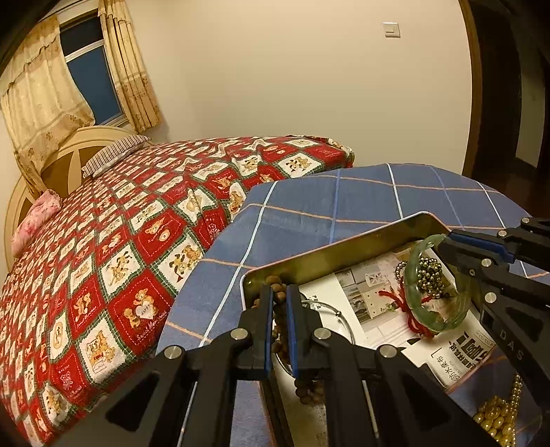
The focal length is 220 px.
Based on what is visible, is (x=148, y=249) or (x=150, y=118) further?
(x=150, y=118)

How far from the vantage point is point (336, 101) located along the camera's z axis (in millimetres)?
1175

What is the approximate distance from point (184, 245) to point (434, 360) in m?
0.329

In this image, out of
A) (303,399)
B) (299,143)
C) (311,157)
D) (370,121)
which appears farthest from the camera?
(370,121)

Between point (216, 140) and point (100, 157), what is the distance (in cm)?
123.4

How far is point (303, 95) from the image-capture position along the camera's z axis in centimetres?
127.4

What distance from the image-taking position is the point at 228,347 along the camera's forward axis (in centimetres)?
6.5

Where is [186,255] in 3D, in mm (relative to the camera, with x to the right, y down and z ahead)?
(-124, 44, 282)

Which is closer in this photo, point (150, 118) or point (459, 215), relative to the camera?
point (459, 215)

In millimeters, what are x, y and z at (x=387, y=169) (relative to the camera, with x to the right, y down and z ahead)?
(194, -95, 329)

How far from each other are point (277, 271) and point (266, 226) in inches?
3.70

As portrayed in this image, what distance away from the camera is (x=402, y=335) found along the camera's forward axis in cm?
13.8

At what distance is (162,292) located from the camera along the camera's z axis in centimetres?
23.9

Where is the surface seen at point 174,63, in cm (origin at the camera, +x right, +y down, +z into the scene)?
(-105.2, -170.1, 161.5)

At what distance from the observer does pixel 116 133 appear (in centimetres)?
141.9

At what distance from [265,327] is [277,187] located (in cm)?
24.8

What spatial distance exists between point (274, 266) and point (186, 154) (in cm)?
67.9

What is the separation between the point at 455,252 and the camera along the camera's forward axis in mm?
106

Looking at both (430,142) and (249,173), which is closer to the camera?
(249,173)

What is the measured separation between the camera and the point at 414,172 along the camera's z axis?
0.314 metres

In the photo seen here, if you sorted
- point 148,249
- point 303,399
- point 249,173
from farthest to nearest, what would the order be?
point 249,173
point 148,249
point 303,399

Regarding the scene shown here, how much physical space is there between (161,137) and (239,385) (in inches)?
91.26

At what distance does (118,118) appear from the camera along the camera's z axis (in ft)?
4.749
